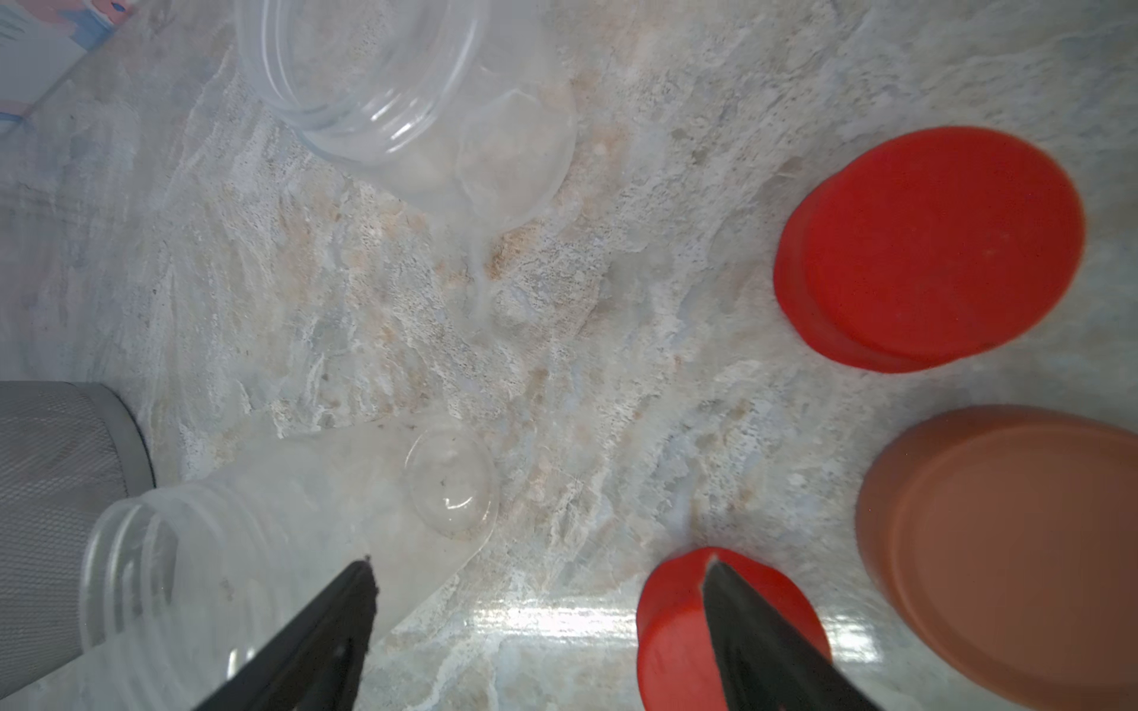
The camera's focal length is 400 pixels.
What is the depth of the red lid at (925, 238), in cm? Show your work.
True size ≈ 6.4 cm
Edge pixels: (894, 138), (962, 357)
Apparent size = √((962 − 894)² + (357 − 138)²) = 229 px
Distance = focal length × true size / apparent size = 400 × 6.4 / 229 = 11.2 cm
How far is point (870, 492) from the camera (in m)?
0.14
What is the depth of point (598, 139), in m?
0.18
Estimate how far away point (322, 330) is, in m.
0.25
